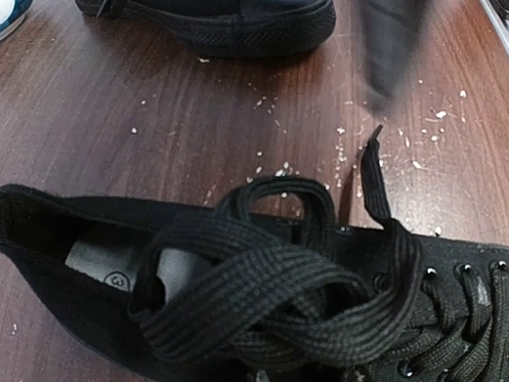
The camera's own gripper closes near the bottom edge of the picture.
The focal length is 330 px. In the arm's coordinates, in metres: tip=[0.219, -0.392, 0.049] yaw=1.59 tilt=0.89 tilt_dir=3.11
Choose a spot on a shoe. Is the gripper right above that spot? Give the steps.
Shoe: pixel (303, 350)
Spot straight below the gripper: (305, 374)
Error right in the picture ≈ -0.003 m
Error up in the picture ≈ 0.008 m
Picture right, in the arm's axes = (cos(yaw), sin(yaw)) = (cos(1.59), sin(1.59)) = (-0.019, 1.000)
Picture up, in the arm's axes = (-sin(yaw), cos(yaw)) = (-1.000, -0.019)
Move = error right · picture right + error up · picture up = -0.003 · (-0.019, 1.000) + 0.008 · (-1.000, -0.019) = (-0.008, -0.003) m
New position = tip + move = (0.219, -0.392) + (-0.008, -0.003) = (0.211, -0.395) m
Distance to move = √((-0.008)² + (-0.003)²) = 0.009 m
Lined up (within 0.02 m)? 0.009 < 0.02, so yes
